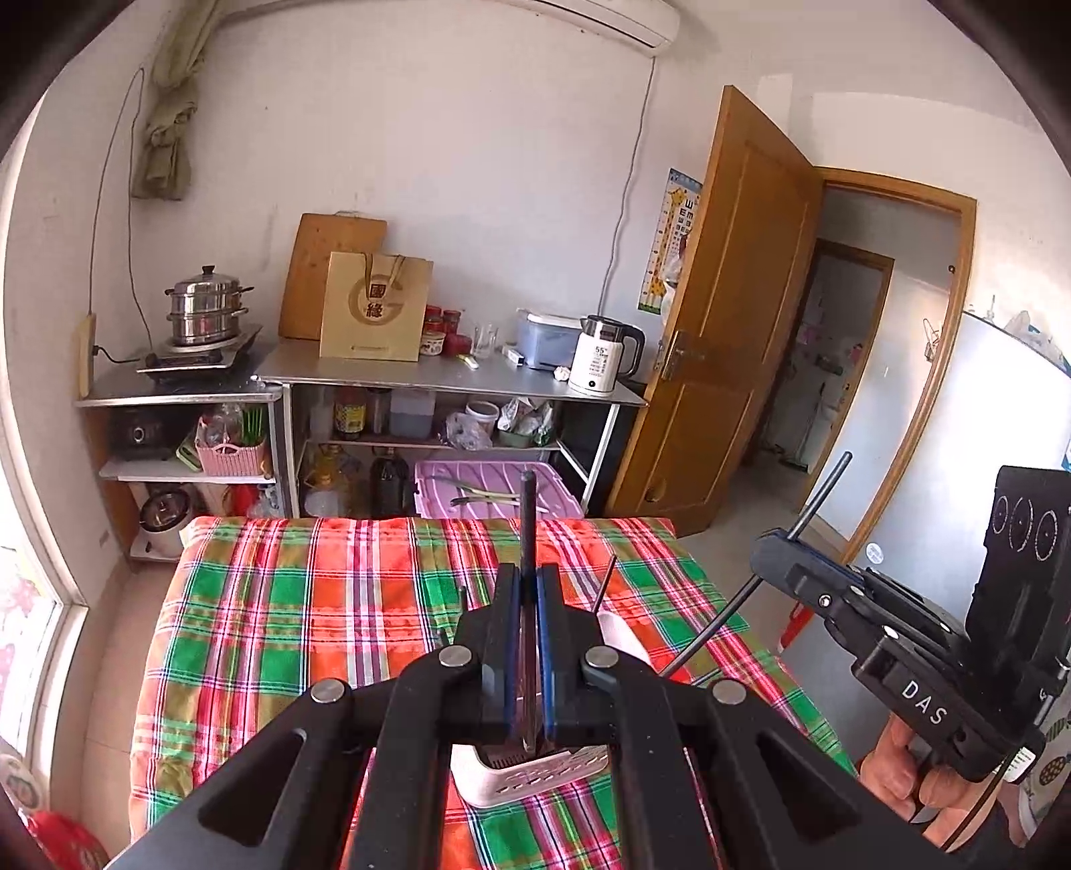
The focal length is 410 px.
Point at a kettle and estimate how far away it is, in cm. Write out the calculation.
Location: (600, 345)
Opposite edges: (599, 395), (615, 319)
Apparent size = sqrt((615 - 599)^2 + (395 - 319)^2) = 78 px
Actual size: about 23.9 cm
Distance = focal length * actual size / apparent size = 410 * 23.9 / 78 = 125.6 cm
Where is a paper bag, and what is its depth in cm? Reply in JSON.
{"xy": [377, 294], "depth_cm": 104.1}
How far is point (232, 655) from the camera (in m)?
0.31
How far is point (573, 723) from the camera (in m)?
0.07
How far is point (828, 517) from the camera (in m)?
2.34
